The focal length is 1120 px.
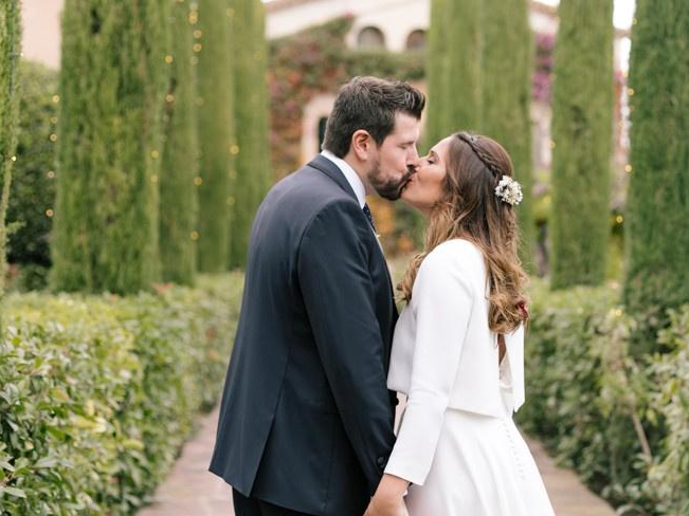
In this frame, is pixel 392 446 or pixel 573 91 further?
pixel 573 91

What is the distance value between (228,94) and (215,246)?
6.64ft

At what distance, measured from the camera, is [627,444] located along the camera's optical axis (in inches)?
280

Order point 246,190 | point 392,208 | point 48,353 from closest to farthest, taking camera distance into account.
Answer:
point 48,353 < point 246,190 < point 392,208

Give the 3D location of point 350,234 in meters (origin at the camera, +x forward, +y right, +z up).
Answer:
(2.81, 0.02, 0.06)

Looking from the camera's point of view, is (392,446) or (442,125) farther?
(442,125)

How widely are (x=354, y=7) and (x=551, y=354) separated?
26.0 metres

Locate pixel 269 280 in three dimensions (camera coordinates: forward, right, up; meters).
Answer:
(2.91, -0.19, -0.06)

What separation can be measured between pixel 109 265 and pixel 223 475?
525 centimetres

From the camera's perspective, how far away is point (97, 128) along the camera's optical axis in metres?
8.04

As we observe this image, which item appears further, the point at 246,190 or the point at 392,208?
the point at 392,208

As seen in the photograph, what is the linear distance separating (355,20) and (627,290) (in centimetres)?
2767

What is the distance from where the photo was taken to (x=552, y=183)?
10.7 metres

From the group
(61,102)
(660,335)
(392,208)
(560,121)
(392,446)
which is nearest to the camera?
(392,446)

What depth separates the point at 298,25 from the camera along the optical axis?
34.4m

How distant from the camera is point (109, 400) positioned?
18.0 feet

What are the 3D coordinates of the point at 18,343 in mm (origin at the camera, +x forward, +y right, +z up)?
(4240, -1207, -315)

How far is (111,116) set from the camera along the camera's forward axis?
8.05 meters

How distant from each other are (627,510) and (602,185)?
4.53 m

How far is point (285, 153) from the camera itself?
32.4 meters

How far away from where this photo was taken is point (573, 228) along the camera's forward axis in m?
10.6

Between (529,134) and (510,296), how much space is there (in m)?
11.5

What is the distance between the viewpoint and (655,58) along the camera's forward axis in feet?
22.8
